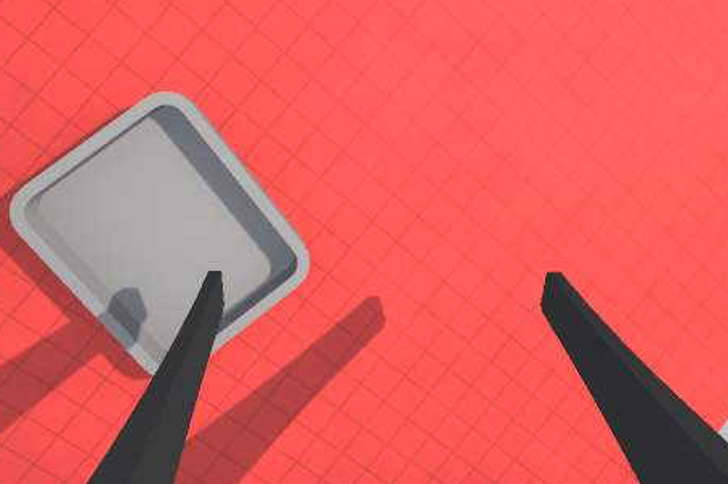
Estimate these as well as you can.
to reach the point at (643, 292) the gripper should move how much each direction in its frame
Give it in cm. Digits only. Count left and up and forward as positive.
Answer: (-13.6, -4.8, 6.4)
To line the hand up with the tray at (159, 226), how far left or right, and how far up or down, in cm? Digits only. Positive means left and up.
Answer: (8.5, 0.4)
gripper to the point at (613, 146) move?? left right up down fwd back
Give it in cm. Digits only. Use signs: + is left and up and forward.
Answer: (-11.5, 2.3, 7.9)
